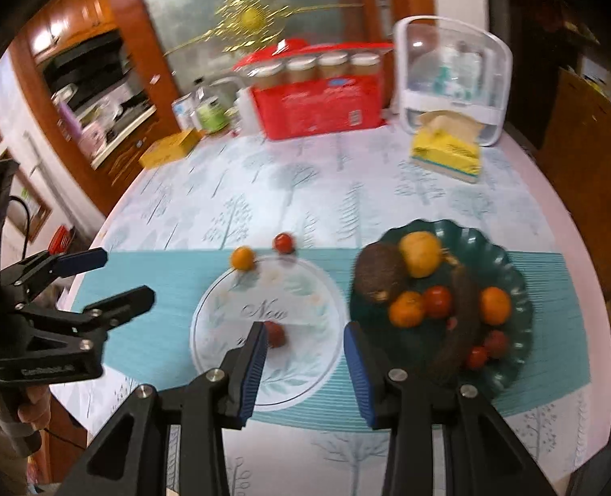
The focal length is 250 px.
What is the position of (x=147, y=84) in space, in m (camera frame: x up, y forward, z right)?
(0.561, 0.557, -0.525)

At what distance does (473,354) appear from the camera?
0.190m

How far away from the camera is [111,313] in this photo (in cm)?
10.8

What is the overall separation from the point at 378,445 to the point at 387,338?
0.117 m

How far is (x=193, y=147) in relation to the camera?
64.0 centimetres

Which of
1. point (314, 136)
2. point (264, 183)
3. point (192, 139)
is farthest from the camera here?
point (192, 139)

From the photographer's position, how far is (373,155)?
453 mm

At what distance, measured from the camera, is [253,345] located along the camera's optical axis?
94mm

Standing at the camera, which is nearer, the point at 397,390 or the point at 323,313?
the point at 397,390

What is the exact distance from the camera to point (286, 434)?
7.84 inches

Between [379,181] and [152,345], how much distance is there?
44.5cm

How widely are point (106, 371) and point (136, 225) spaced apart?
0.330m

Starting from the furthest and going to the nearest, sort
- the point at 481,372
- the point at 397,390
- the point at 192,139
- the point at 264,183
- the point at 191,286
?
the point at 192,139 → the point at 264,183 → the point at 191,286 → the point at 481,372 → the point at 397,390

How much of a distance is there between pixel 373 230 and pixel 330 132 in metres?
0.313

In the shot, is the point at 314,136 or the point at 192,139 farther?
the point at 192,139

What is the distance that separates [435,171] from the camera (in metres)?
0.398

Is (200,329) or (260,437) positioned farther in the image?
(200,329)

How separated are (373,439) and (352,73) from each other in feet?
1.967

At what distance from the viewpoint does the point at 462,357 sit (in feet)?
0.616

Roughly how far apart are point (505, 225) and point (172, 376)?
543 mm

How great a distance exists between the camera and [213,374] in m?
0.074

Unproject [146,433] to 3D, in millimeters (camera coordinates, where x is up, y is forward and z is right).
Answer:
(-51, 43, -45)

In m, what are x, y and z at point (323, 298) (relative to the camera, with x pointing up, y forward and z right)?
(-0.060, 0.291, 0.021)
